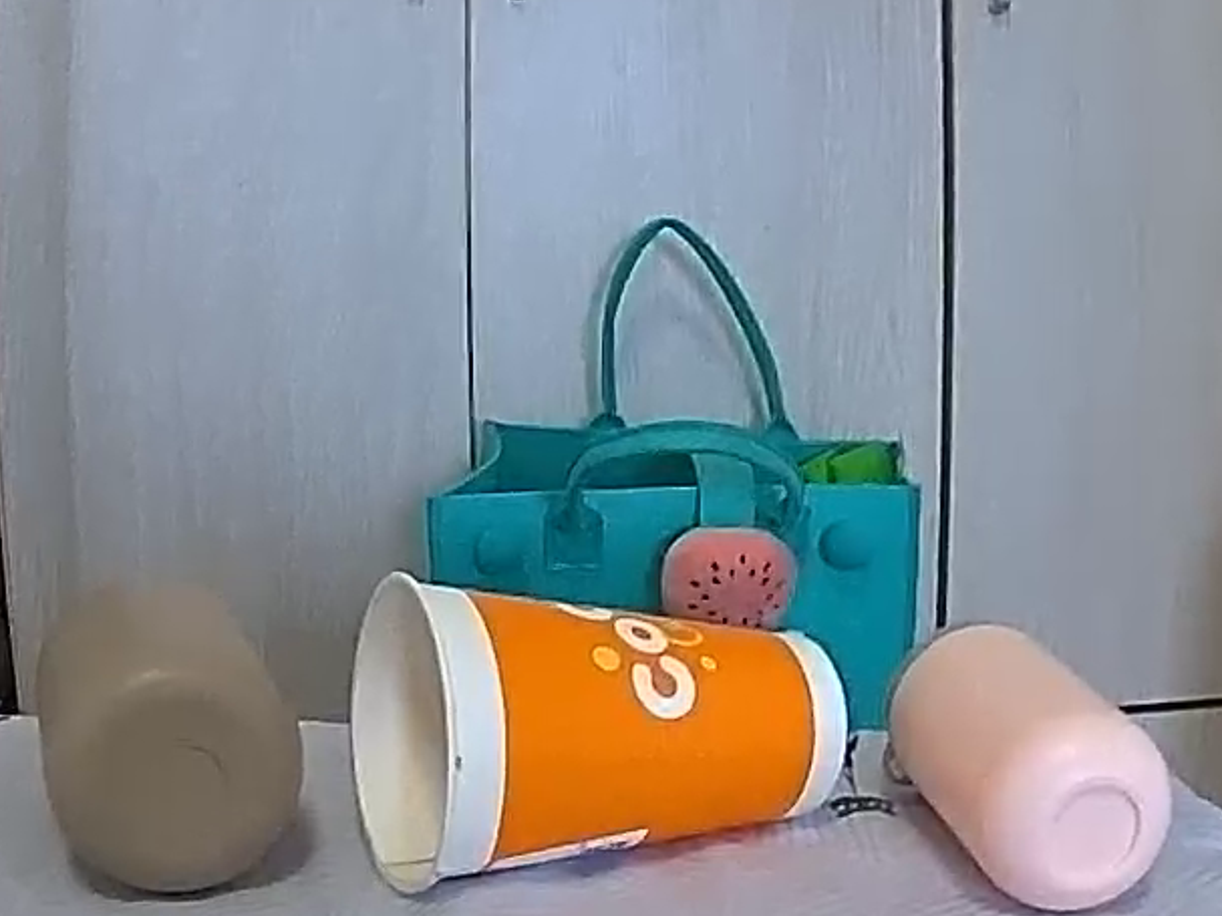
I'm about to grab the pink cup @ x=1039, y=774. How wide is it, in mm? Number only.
58
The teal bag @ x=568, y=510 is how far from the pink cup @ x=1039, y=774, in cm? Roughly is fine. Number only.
52
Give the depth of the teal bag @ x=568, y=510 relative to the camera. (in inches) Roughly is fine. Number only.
35
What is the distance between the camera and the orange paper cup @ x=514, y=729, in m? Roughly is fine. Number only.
0.40
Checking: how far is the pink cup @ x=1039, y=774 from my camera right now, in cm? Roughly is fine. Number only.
40
